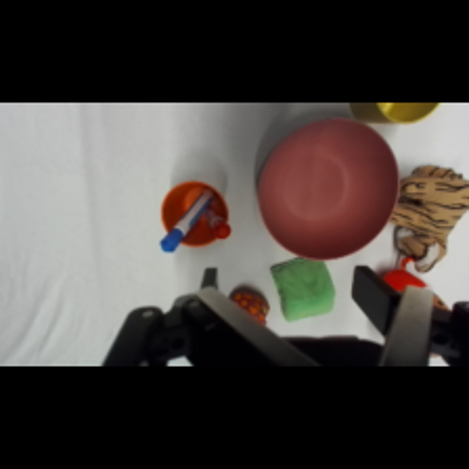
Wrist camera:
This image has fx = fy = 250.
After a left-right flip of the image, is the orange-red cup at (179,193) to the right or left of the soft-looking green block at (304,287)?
right
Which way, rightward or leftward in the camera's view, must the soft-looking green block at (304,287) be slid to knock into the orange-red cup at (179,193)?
leftward
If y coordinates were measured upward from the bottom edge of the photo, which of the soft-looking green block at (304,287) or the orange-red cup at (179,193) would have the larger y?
the orange-red cup
